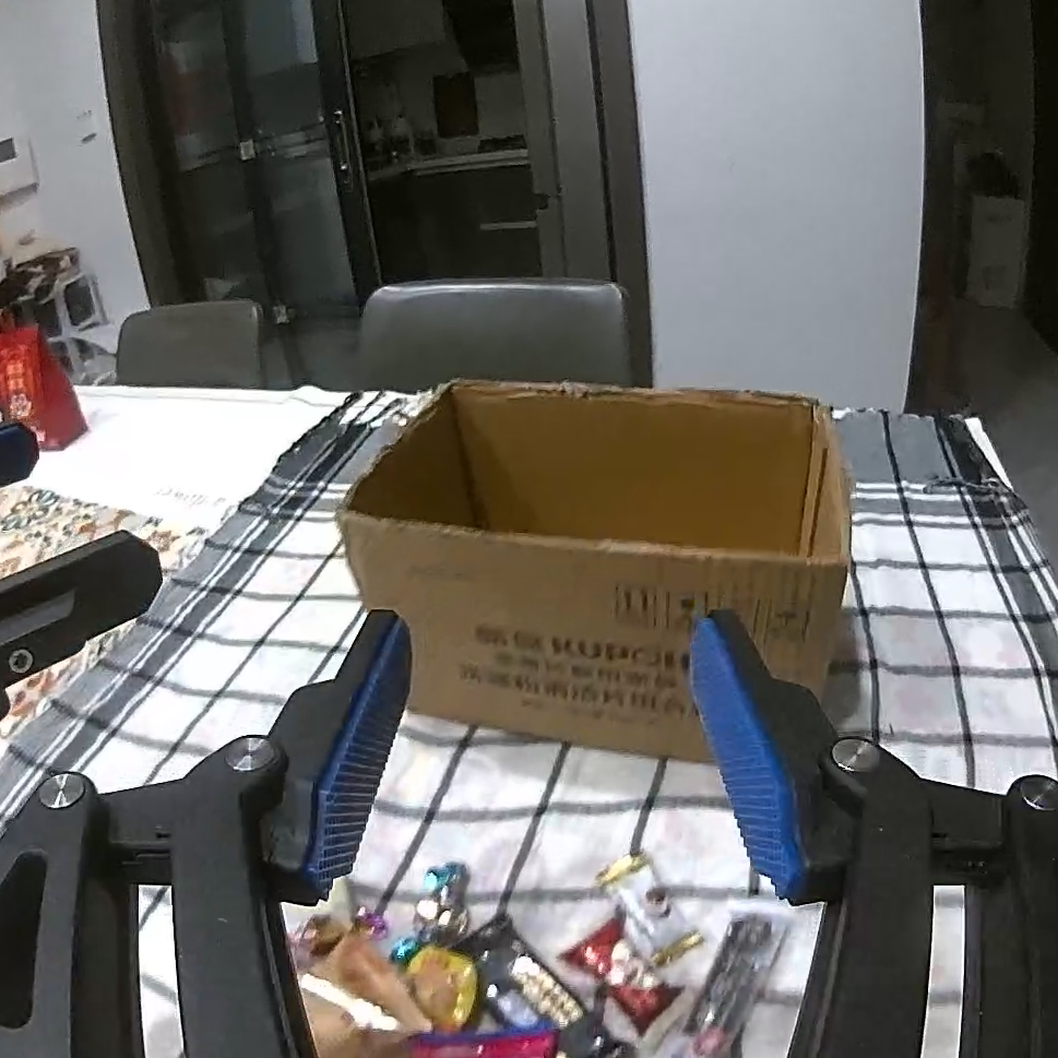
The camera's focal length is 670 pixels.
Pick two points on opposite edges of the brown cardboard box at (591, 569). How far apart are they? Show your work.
Actual size ≈ 20.3 cm
Edges: (585, 742), (599, 389)
Apparent size = √((599 − 585)² + (742 − 389)²) = 353 px
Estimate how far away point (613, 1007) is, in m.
0.216
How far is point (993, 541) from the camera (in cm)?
45.1
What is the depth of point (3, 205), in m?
1.675
